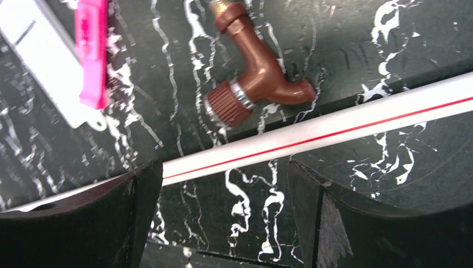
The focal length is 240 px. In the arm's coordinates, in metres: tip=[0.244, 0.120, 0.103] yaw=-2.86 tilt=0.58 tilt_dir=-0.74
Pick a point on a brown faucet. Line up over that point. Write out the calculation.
Brown faucet: at (261, 84)
Spot straight below the gripper: (259, 120)
Gap right in the image ~ 0.007 m
Gap up in the image ~ 0.040 m
Image right, in the arm's axes = (cos(yaw), sin(yaw)) = (cos(-2.86), sin(-2.86)) = (-0.961, -0.278)
Image up, in the arm's axes = (-sin(yaw), cos(yaw)) = (0.278, -0.961)
Move = gap right * image right + gap up * image up = 0.007 * (-0.961, -0.278) + 0.040 * (0.278, -0.961) = (0.004, -0.040) m
Target = tip + move = (0.244, 0.120) + (0.004, -0.040) = (0.248, 0.080) m
Distance to move = sqrt(0.004**2 + (-0.040)**2) = 0.040 m
Lined up to begin with (within 0.02 m)? 0.040 >= 0.02, so no
